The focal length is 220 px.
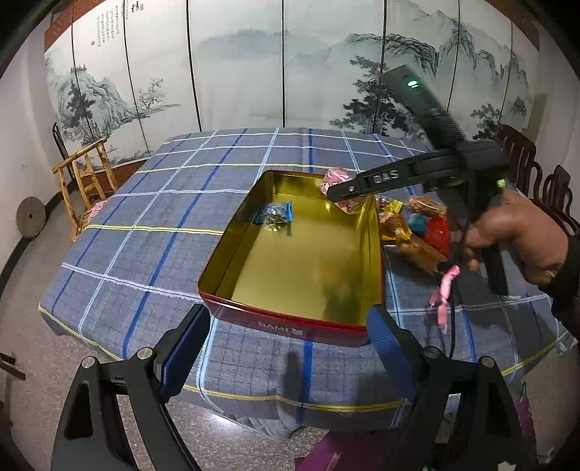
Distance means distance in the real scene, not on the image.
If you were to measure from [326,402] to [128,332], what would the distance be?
0.236 m

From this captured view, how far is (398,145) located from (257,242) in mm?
572

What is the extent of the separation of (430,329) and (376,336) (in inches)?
6.78

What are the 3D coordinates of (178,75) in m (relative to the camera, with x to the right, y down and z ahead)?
(-0.618, -0.959, 0.862)

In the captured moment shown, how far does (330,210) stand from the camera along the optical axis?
34.9 cm

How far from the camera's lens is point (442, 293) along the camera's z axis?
17.6 centimetres

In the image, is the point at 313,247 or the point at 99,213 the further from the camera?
the point at 99,213

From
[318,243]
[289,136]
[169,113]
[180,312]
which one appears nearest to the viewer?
[180,312]

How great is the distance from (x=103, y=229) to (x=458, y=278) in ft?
2.050

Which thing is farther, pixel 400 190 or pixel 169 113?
pixel 169 113

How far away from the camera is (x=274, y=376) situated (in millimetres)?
187

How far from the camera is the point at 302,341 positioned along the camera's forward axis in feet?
0.698

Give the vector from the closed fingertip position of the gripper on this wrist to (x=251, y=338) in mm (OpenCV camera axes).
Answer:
(-39, 60, 84)

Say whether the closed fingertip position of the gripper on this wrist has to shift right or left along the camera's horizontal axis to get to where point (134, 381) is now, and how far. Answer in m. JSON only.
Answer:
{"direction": "left", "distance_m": 0.050}

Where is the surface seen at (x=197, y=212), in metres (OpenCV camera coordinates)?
(-0.153, -0.057, 0.352)

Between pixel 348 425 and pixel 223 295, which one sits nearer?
pixel 348 425

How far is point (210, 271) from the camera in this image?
0.223m

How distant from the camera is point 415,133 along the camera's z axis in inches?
41.06

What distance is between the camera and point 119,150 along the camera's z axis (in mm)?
1209

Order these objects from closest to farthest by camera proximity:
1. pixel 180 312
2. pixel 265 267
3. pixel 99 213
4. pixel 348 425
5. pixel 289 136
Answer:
1. pixel 348 425
2. pixel 180 312
3. pixel 265 267
4. pixel 99 213
5. pixel 289 136

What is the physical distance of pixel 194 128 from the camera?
1.114 meters

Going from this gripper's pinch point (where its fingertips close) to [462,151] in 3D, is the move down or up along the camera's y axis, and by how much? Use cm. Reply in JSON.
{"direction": "up", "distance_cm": 9.9}

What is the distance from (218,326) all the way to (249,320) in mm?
44

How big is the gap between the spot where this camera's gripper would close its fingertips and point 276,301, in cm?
11.7

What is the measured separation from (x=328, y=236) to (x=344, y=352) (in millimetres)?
164

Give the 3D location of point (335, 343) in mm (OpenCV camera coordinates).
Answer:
(46, 95, 203)

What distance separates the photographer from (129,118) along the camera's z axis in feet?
3.425
